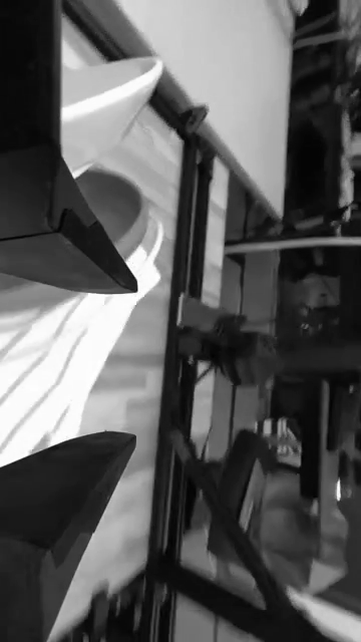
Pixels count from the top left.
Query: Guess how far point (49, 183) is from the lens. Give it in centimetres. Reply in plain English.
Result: It's 4.3 centimeters away.
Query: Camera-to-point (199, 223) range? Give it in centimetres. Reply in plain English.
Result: Roughly 60.4 centimeters.
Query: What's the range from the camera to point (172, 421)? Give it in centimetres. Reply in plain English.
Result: Approximately 52.6 centimeters.
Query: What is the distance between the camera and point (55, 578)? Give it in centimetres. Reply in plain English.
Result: Roughly 5.7 centimeters.
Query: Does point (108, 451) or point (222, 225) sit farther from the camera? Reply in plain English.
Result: It would be point (222, 225).
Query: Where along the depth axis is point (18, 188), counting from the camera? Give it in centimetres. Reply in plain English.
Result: Roughly 4.4 centimeters.
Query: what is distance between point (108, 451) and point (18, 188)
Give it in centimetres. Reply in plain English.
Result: approx 6.9 centimeters
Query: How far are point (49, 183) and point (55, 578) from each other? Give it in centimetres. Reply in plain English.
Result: I get 6.5 centimeters.
